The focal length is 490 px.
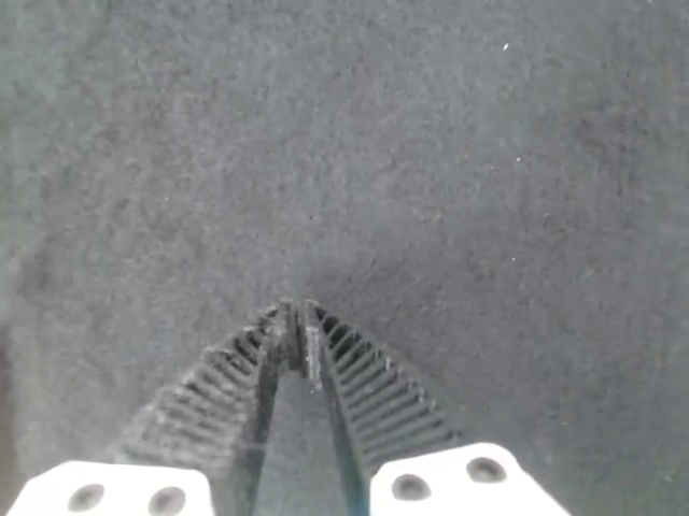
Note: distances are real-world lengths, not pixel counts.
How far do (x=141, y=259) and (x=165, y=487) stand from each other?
7.1cm

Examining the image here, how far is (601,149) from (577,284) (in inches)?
1.50

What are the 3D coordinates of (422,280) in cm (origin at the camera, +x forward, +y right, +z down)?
(13.5, 2.3, 0.8)

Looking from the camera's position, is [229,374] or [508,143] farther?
[508,143]

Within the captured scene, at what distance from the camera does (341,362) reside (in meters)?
0.104

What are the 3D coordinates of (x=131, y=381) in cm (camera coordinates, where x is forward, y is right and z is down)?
(13.0, -5.5, 3.5)

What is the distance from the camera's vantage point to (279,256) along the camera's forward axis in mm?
131

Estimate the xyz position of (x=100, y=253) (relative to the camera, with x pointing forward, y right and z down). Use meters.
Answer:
(0.128, -0.062, 0.001)

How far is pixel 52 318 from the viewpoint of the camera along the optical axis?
0.418ft

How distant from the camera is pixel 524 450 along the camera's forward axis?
140 millimetres

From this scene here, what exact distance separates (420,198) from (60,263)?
96 mm

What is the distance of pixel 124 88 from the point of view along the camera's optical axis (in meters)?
0.126

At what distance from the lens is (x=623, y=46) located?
5.37 inches

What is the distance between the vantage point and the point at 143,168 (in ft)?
0.419

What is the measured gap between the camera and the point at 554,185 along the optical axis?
0.137 m

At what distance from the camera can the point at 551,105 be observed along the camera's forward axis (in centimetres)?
13.6

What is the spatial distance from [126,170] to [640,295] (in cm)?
14.6

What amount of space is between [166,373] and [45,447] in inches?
1.45

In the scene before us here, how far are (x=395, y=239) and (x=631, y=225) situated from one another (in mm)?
67

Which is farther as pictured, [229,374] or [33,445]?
[33,445]
